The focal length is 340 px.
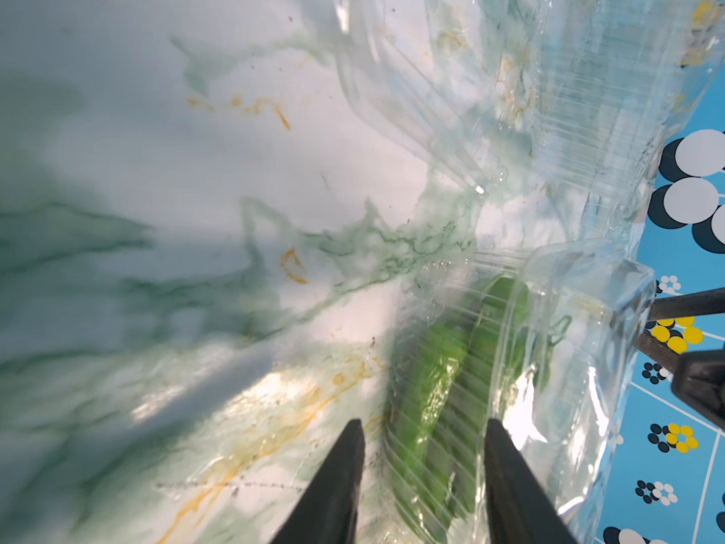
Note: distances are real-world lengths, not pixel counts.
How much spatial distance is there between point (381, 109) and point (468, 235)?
78mm

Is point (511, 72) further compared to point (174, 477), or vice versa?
point (511, 72)

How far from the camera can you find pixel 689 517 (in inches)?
21.74

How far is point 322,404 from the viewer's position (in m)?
0.127

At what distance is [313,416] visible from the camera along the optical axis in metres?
0.125

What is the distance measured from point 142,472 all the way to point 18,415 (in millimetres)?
29

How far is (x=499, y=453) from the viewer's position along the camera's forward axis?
0.258 feet

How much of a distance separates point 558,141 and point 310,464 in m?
0.226

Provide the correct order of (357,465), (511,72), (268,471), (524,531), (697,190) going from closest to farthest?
(524,531) → (357,465) → (268,471) → (511,72) → (697,190)

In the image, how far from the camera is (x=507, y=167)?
0.173 meters

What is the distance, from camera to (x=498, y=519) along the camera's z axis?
79 mm

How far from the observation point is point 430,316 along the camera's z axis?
0.158 metres

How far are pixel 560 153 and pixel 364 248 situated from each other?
0.603 ft

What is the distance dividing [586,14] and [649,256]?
22.36 inches

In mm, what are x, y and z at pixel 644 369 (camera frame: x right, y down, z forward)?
(540, 176, 589)

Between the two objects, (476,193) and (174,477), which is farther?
(476,193)

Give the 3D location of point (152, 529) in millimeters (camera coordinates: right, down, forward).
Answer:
(-51, 60, 99)

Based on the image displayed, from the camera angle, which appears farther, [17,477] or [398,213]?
[398,213]

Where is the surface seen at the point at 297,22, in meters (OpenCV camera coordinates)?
(-0.016, -0.060, 0.087)

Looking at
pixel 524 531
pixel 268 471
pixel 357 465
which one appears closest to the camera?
pixel 524 531

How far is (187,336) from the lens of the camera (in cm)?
9.1

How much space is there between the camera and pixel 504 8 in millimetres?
139
